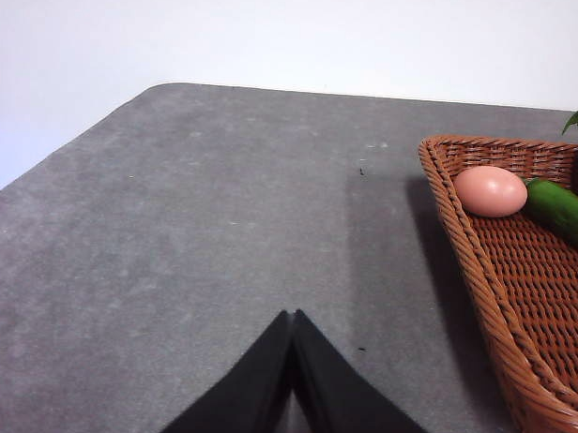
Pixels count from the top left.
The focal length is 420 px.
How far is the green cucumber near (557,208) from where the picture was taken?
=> 13.5 inches
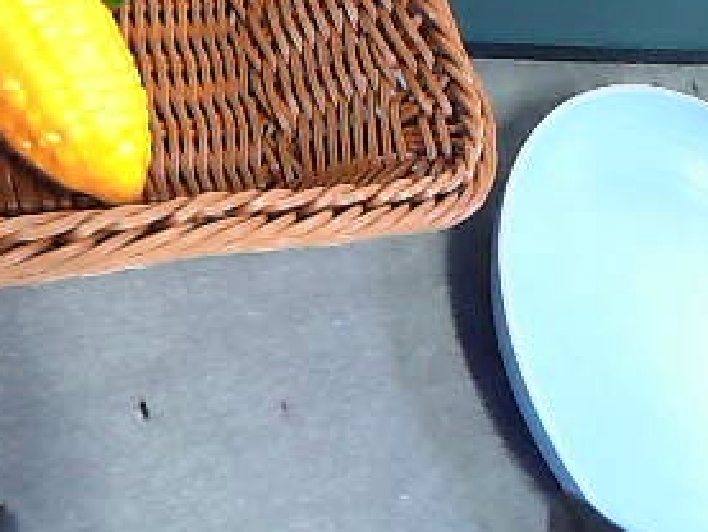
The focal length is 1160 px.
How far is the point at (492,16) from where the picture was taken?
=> 17.7 inches
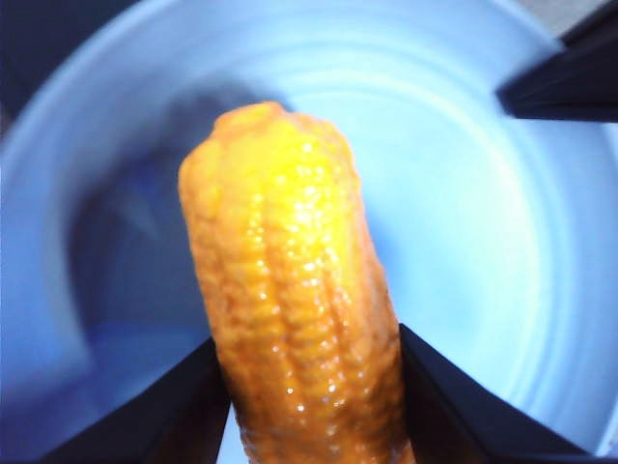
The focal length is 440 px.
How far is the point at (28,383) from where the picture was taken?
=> 5.5 inches
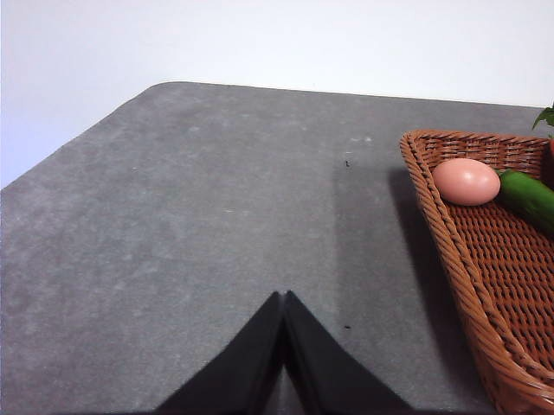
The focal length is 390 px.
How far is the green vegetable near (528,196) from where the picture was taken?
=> 13.6 inches
